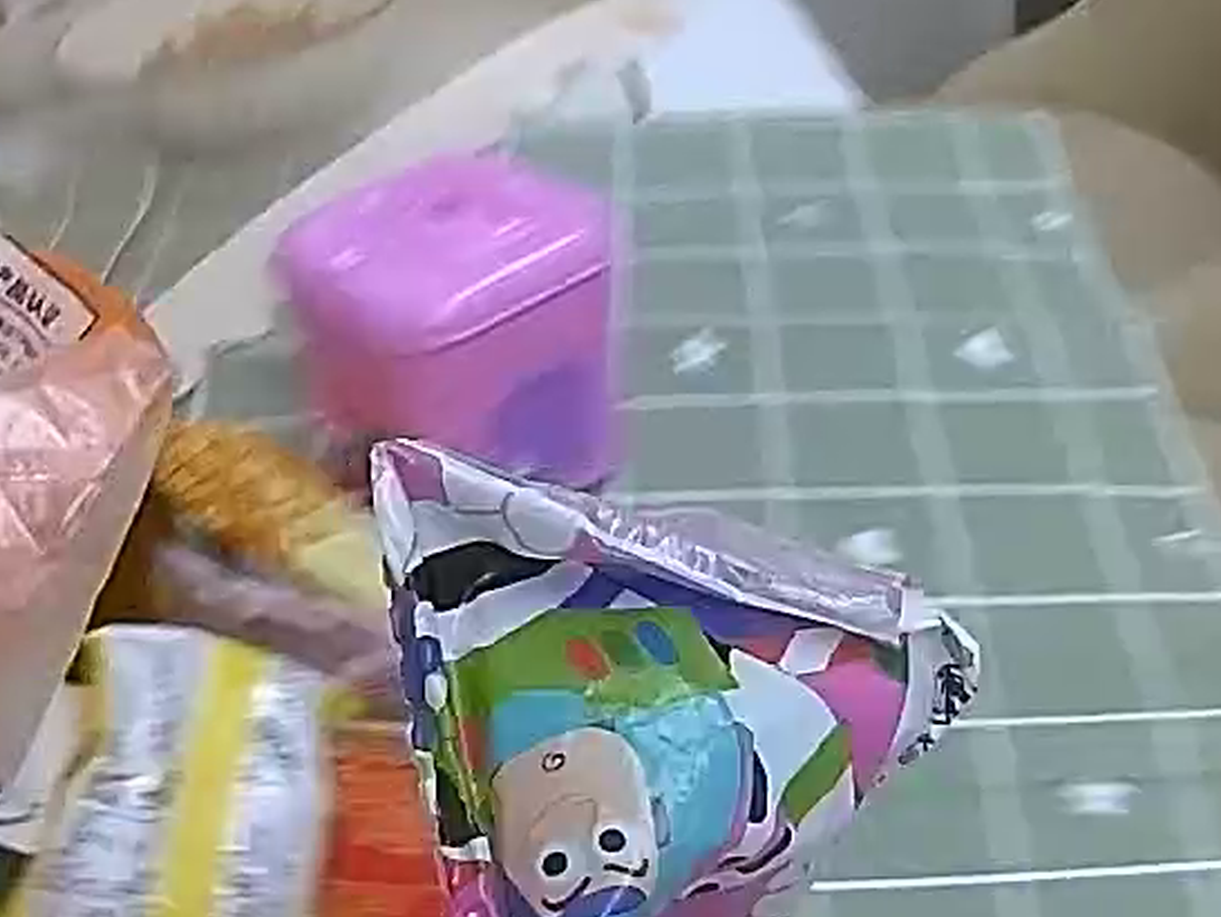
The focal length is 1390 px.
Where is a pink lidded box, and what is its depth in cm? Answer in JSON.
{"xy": [455, 307], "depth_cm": 34.7}
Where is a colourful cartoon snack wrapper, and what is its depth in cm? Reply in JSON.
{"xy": [645, 732], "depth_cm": 11.9}
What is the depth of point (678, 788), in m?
0.118
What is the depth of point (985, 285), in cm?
48.2
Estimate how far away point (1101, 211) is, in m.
1.064
